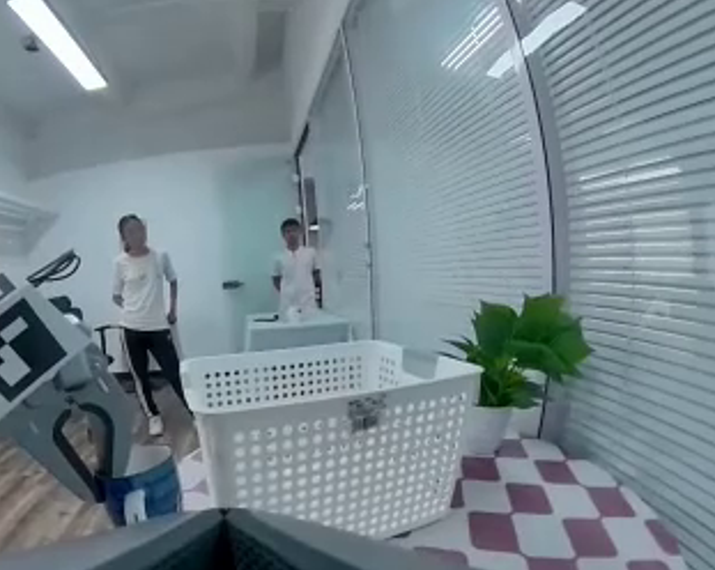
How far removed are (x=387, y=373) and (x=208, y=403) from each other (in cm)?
30.5

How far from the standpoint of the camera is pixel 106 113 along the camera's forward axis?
10.267 feet

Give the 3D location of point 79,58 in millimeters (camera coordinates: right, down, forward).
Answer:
(-1855, -1822, 1859)

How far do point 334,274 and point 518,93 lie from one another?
189.8 centimetres

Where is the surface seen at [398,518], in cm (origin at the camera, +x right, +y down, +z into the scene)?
(6.8, 28.2, 38.9)

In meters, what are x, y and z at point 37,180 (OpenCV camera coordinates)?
(-3.458, -1.397, 2.846)

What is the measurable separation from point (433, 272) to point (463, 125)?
0.473 metres

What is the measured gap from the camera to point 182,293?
336.2 cm

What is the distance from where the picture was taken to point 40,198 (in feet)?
9.358

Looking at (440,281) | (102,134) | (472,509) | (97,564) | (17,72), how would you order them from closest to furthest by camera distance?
(97,564) < (472,509) < (440,281) < (17,72) < (102,134)

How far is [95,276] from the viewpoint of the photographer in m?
3.048

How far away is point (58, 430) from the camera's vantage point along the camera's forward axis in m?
0.181

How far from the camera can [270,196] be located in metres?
3.666

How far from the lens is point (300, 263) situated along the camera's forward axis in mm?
3264

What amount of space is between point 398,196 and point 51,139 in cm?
406.0

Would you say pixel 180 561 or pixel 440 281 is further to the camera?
pixel 440 281

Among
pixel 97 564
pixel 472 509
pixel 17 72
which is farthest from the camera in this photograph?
pixel 17 72

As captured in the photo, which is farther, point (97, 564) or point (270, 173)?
point (270, 173)

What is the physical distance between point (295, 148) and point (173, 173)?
132.8 cm

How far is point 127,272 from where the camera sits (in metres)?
2.095

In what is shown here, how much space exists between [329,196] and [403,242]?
4.094 feet

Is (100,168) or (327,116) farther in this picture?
(100,168)

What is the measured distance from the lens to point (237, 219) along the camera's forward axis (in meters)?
3.561
